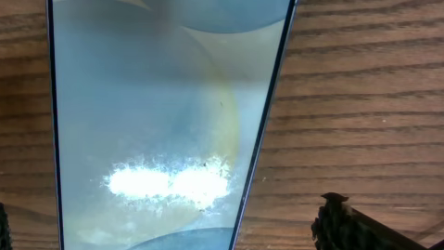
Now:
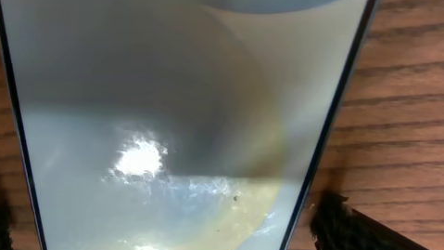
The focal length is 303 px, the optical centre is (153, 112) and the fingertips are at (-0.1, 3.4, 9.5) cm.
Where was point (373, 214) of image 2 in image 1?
[309, 187]
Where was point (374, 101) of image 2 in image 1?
[301, 98]
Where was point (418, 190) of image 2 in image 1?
[340, 168]
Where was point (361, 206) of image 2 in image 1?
[300, 180]
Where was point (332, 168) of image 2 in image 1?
[276, 148]
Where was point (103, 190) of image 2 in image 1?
[110, 155]
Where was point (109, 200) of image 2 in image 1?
[114, 164]
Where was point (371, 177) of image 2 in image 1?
[305, 156]
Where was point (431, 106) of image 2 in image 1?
[341, 103]
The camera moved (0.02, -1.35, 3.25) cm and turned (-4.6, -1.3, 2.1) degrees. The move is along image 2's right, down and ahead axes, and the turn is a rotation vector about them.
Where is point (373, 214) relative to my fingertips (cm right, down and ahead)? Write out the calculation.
In image 1: (309, 187)
Lens distortion: small
Without the rotation = (309, 187) rotated by (4.6, 1.3, -2.1) degrees = (317, 157)
Shift in y = 157 - 214 = -57 px
Pixels from centre = 157 - 112 = 45 px
Depth = (focal length · move down - pixels from centre · move ahead) / shift = (303 · (-1.35) - 45 · 3.25) / (-57) = (-409.05 - 146.25) / (-57) = -555.3 / (-57) = 9.7 cm
Right of the camera = (x - centre x) · depth / focal length = (373 - 153) · 9.7 / 303 = 7.0 cm
Down from the camera = (y - centre y) · depth / focal length = (214 - 112) · 9.7 / 303 = 3.3 cm
From the fingertips = (right, down, depth) - fingertips = (7.0, 3.3, 9.7) - (-0.1, 3.4, 9.5) = (7.1, -0.1, 0.2) cm
Would the fingertips close on that exact spot? no
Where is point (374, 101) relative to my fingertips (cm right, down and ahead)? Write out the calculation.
In image 1: (301, 98)
Lens distortion: small
Without the rotation = (301, 98) rotated by (4.6, 1.3, -2.1) degrees = (310, 68)
Shift in x = 310 - 374 = -64 px
Pixels from centre = 310 - 153 = 157 px
Depth = (focal length · move right - pixels from centre · move ahead) / shift = (303 · 0.02 - 157 · 3.25) / (-64) = (6.06 - 510.25) / (-64) = -504.19 / (-64) = 7.9 cm
Right of the camera = (x - centre x) · depth / focal length = (374 - 153) · 7.9 / 303 = 5.8 cm
Down from the camera = (y - centre y) · depth / focal length = (101 - 112) · 7.9 / 303 = -0.3 cm
From the fingertips = (right, down, depth) - fingertips = (5.8, -0.3, 7.9) - (-0.1, 3.4, 9.5) = (5.9, -3.7, -1.6) cm
Would the fingertips close on that exact spot? no
